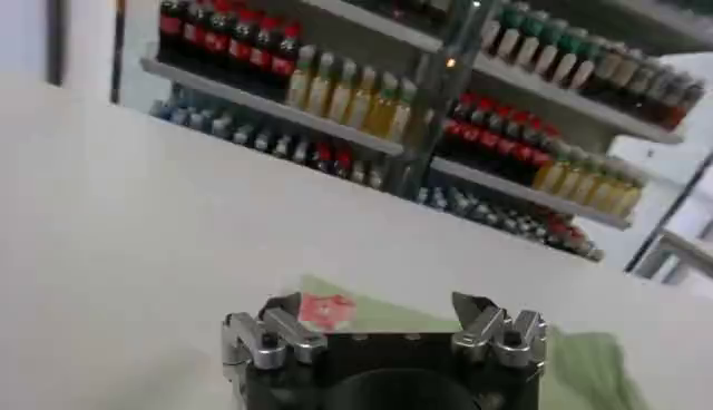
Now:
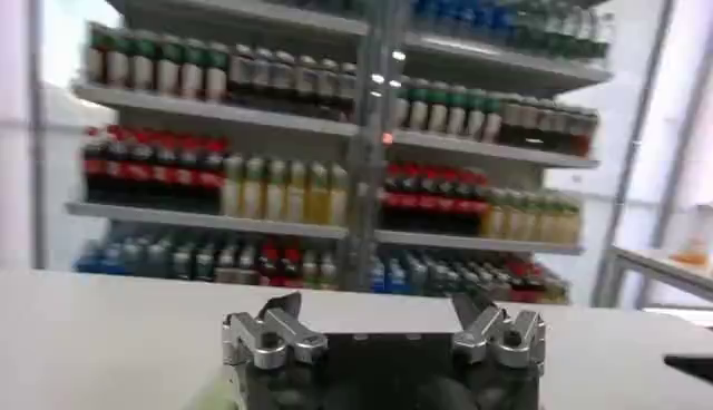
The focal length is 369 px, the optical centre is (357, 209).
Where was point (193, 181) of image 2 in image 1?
[263, 63]
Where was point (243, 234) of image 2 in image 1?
[300, 128]
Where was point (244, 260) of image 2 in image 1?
[297, 155]
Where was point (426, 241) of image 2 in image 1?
[476, 178]
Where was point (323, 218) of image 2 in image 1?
[382, 131]
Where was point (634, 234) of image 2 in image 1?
[688, 223]
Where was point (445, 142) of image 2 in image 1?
[526, 80]
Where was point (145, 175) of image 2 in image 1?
[218, 46]
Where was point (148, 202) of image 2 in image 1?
[218, 75]
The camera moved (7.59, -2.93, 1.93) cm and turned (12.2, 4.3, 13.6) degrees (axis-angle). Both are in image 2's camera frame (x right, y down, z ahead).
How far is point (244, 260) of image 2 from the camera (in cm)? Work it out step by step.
Match in image 1: (297, 155)
Lens distortion: small
Corrected for the turn = (297, 155) rotated by (-12.2, -4.3, -13.6) degrees = (267, 252)
Disparity in x = 267 - 244 = 23 px
Pixels from centre = 267 - 357 = -90 px
Depth = (focal length · move right - pixels from centre · move ahead) / disparity = (369 · 7.59 - (-90) · 1.93) / 23 = (2800.71 - (-173.7)) / 23 = 2974.41 / 23 = 129.3 cm
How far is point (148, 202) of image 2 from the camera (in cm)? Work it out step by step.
Match in image 1: (218, 75)
Lens distortion: small
Corrected for the turn = (218, 75) rotated by (-12.2, -4.3, -13.6) degrees = (174, 194)
Disparity in x = 174 - 148 = 26 px
Pixels from centre = 174 - 357 = -183 px
Depth = (focal length · move right - pixels from centre · move ahead) / disparity = (369 · 7.59 - (-183) · 1.93) / 26 = (2800.71 - (-353.19)) / 26 = 3153.9 / 26 = 121.3 cm
